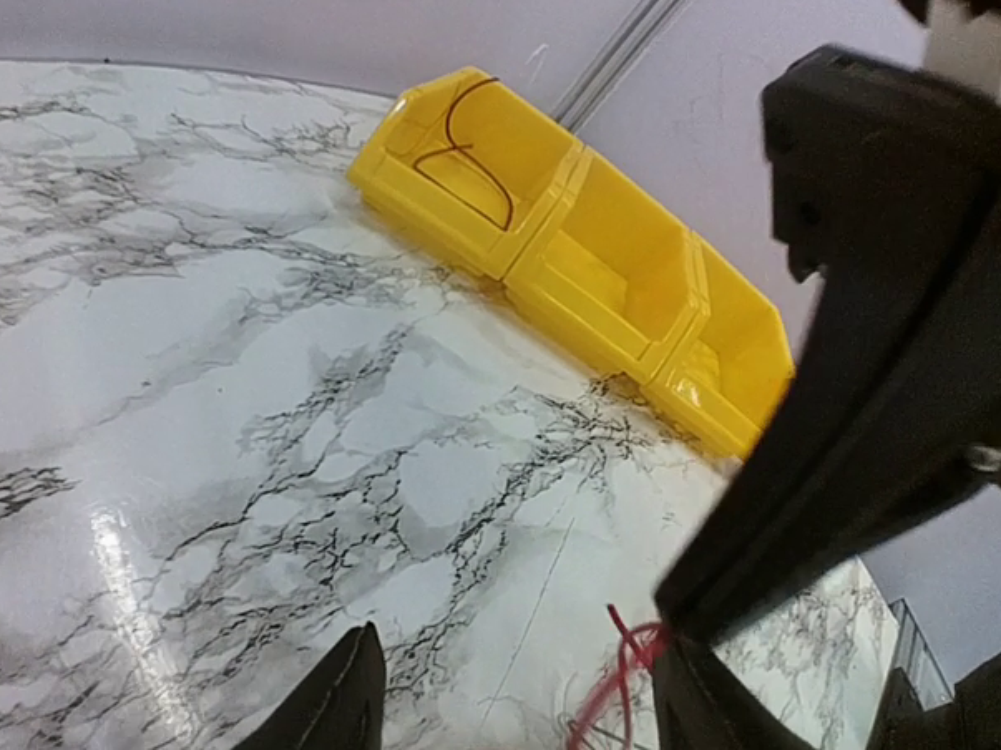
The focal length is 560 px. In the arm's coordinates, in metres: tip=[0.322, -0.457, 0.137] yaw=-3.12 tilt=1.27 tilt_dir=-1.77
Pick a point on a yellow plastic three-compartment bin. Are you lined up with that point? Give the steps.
Yellow plastic three-compartment bin: pixel (467, 170)
Going straight down, the gripper lands at: (518, 654)
Error right in the image ~ 0.031 m, ignoring height (the point only appears left of the landing spot because of the viewpoint)
Error up in the image ~ 0.415 m
Image right, in the arm's axes = (cos(yaw), sin(yaw)) = (cos(-3.12), sin(-3.12)) = (-1.000, -0.022)
Image up, in the arm's axes = (-sin(yaw), cos(yaw)) = (0.022, -1.000)
Move = error right * image right + error up * image up = 0.031 * (-1.000, -0.022) + 0.415 * (0.022, -1.000) = (-0.022, -0.416) m
Goal = tip + move = (0.322, -0.457) + (-0.022, -0.416) = (0.300, -0.873) m
Length of the move = sqrt((-0.022)**2 + (-0.416)**2) = 0.417 m
Lined up (within 0.02 m)? 0.417 >= 0.02, so no
